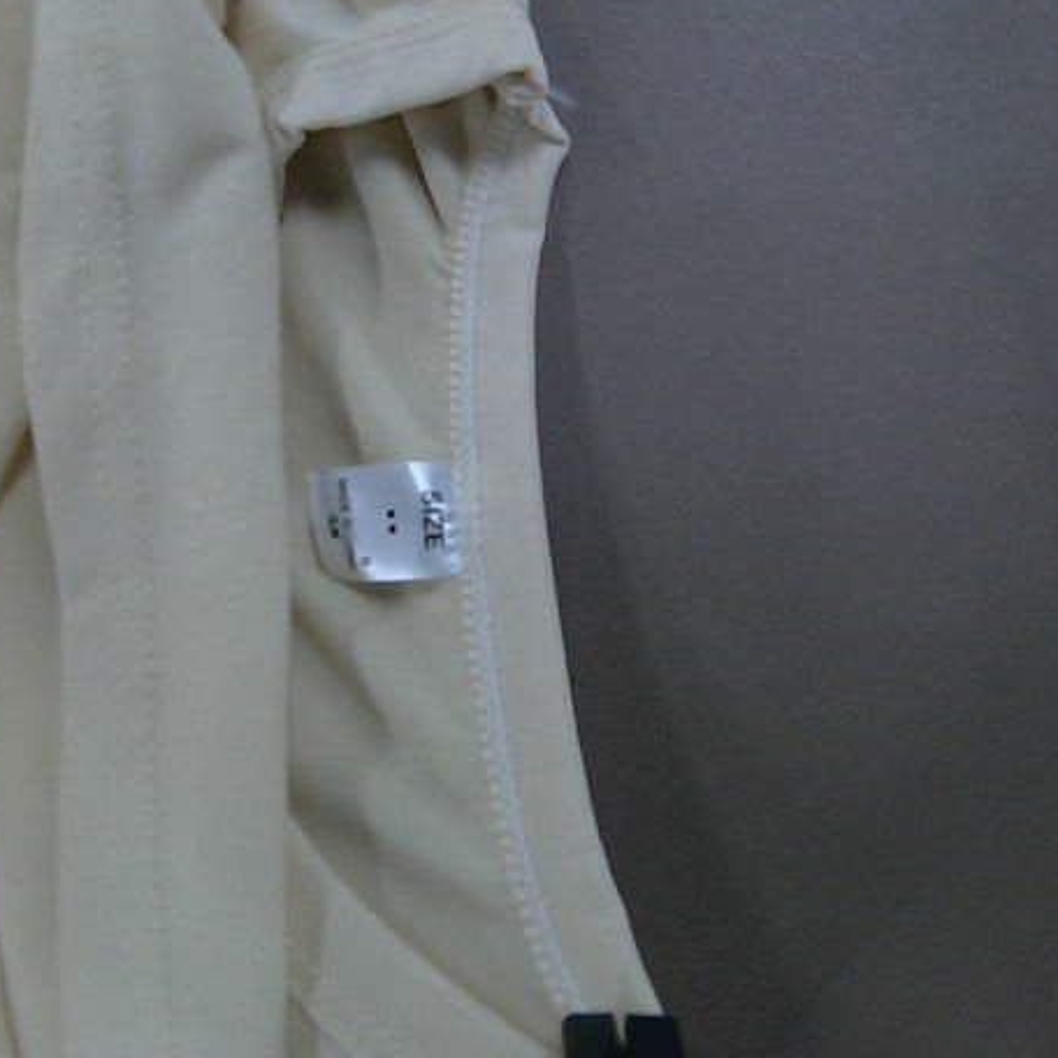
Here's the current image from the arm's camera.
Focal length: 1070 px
Would the fabric at (161, 233) have to move leftward in the picture to reach its centre?
No.

Would the NumPy slice img[:, :img.shape[1] // 2] include the part of the fabric at (161, 233)?
Yes.

